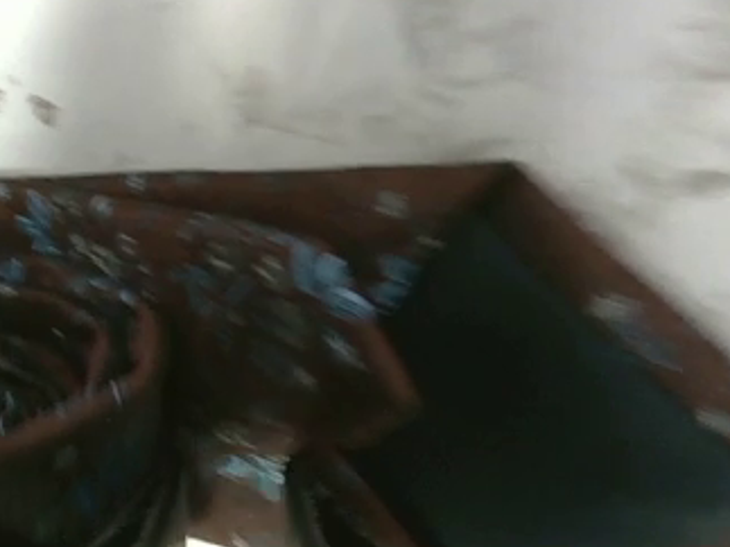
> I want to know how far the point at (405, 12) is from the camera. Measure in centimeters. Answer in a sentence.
The distance from the camera to the point at (405, 12) is 10.9 centimeters.
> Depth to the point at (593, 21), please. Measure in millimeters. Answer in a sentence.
The point at (593, 21) lies at roughly 100 millimeters from the camera.
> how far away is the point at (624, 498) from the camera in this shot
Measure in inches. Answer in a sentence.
Seen from the camera, the point at (624, 498) lies at a depth of 4.5 inches.
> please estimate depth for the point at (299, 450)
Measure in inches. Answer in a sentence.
Measured from the camera, the point at (299, 450) is 5.2 inches away.
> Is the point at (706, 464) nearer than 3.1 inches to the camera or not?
no
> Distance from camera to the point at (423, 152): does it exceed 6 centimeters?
yes
